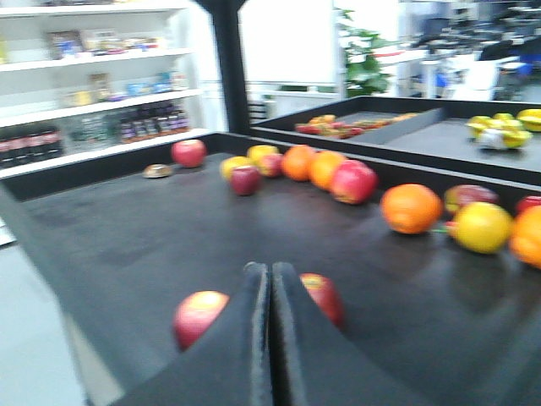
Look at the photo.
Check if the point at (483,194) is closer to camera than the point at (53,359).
yes
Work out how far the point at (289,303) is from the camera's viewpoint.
about 3.6 inches
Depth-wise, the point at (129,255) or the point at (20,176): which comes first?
the point at (129,255)
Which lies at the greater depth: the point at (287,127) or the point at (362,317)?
the point at (287,127)
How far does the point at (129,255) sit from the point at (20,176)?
about 20.7 inches
